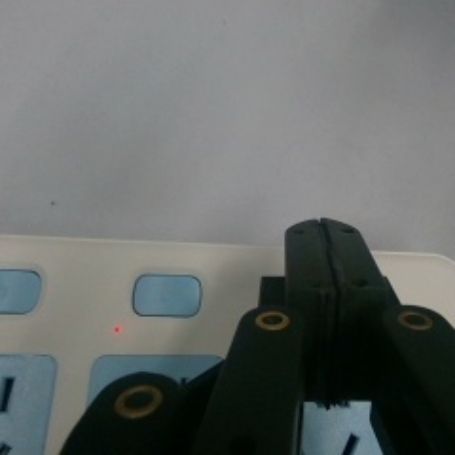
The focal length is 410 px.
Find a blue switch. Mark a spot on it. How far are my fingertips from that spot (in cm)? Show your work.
Where the fingertips would meet: at (315, 255), depth ≈ 11.4 cm
Blue switch: at (2, 291), depth ≈ 10.7 cm
Forward = object depth − fingertip depth = 10.7 − 11.4 = -0.7 cm
Right of the fingertips ≈ -8.2 cm
Down from the fingertips ≈ 0.9 cm
Total distance = √(forward² + right² + down²) = √((-0.7)² + (-8.2)² + 0.9²) = 8.3 cm
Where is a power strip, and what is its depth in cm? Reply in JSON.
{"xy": [84, 327], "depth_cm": 10.7}
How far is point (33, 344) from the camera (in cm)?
10.4
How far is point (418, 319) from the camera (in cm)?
7.1
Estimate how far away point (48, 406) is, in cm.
10.0
